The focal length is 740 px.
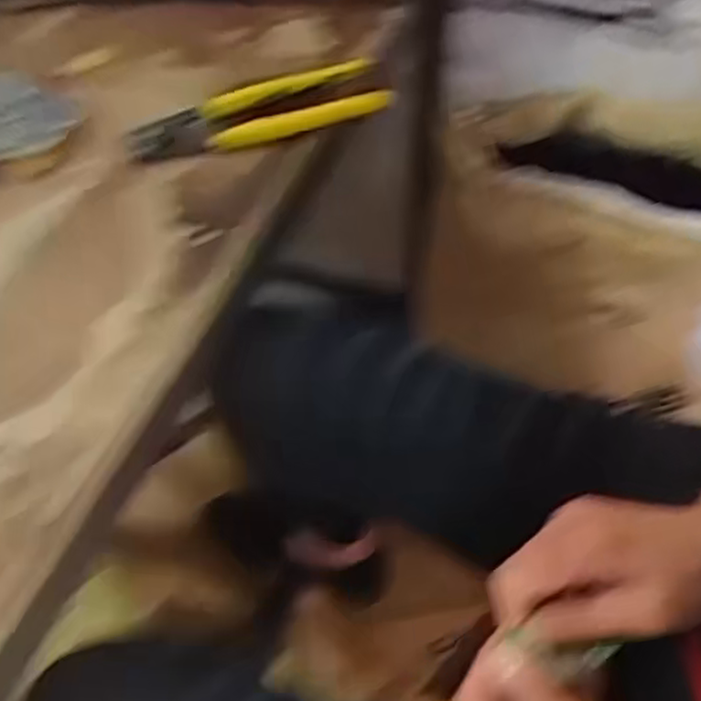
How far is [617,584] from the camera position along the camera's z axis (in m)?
0.349

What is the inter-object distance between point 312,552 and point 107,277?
44.7 cm

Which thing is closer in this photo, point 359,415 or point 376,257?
point 359,415

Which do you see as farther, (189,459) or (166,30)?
(189,459)

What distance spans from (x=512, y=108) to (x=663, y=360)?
0.302 meters

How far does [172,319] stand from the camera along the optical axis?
0.382m

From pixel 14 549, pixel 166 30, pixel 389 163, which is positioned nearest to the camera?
pixel 14 549

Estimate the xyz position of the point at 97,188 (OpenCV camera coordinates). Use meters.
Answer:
(-0.150, -0.096, 0.436)

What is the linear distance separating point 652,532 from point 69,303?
322 millimetres

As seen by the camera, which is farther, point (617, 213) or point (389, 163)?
point (389, 163)

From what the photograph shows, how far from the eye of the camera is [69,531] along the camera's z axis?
1.086ft

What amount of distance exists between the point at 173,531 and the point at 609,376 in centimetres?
53.4

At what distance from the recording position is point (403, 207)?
93.1 centimetres

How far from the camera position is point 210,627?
87.5cm

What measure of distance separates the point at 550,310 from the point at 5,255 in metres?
0.443

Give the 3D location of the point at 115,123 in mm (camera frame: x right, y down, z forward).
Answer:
(-147, -142, 460)

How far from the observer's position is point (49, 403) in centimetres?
35.8

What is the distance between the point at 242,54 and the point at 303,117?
0.325 feet

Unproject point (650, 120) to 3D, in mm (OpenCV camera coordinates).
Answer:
(297, -228, 729)

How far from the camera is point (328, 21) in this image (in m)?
0.515

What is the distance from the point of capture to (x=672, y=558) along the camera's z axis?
1.142 feet

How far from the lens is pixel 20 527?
0.322 m

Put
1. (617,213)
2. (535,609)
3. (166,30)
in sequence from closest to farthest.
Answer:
(535,609) < (166,30) < (617,213)
